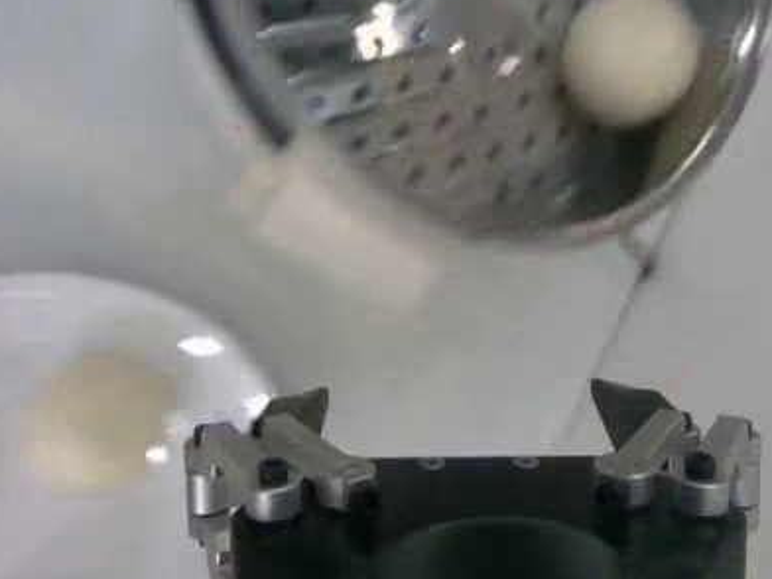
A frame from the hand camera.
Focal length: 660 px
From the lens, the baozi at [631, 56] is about 36 cm away.
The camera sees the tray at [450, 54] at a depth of 34 cm.
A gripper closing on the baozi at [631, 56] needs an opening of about 8 cm.
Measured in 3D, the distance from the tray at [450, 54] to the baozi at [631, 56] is 10 cm.
